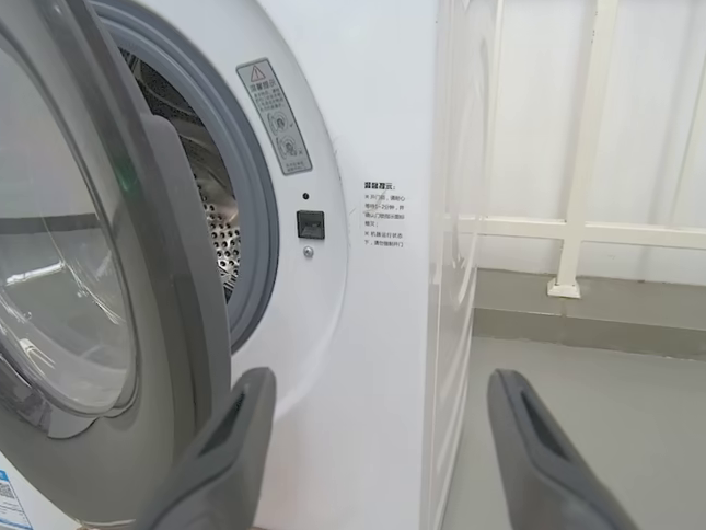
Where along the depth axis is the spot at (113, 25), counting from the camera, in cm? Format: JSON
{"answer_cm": 40.3}
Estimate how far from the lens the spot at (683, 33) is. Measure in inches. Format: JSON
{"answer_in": 42.1}
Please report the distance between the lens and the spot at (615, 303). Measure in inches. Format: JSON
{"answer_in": 47.0}
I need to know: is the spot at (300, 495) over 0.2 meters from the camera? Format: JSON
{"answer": true}
